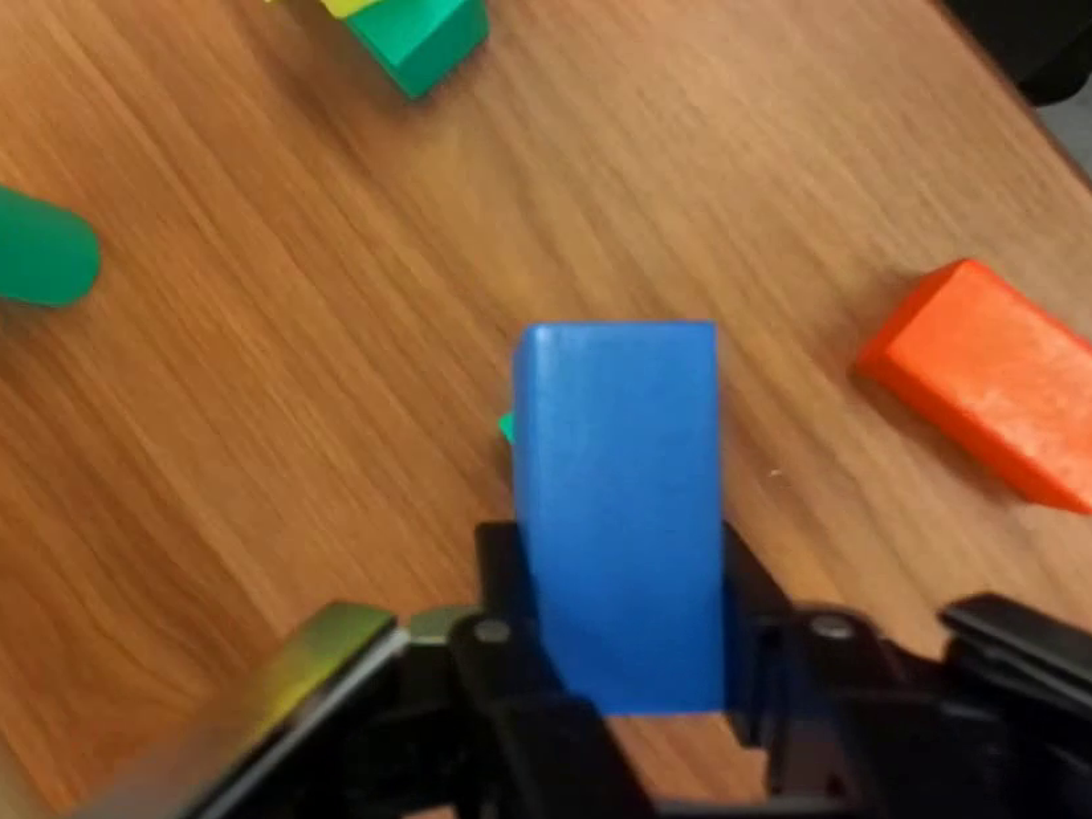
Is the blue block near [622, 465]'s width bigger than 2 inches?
no
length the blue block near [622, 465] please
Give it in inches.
around 2.5 inches
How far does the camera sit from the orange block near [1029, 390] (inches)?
around 8.7 inches
